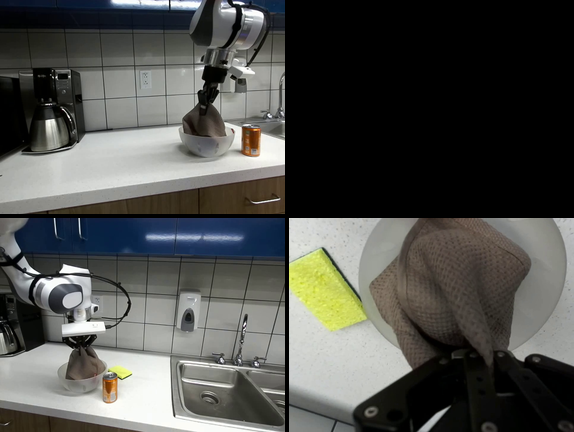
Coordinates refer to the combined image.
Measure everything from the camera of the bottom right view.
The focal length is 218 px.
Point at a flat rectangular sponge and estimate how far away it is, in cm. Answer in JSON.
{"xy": [322, 291], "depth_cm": 29.7}
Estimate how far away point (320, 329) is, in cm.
36.2
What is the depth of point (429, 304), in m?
0.15
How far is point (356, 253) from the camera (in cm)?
28.2
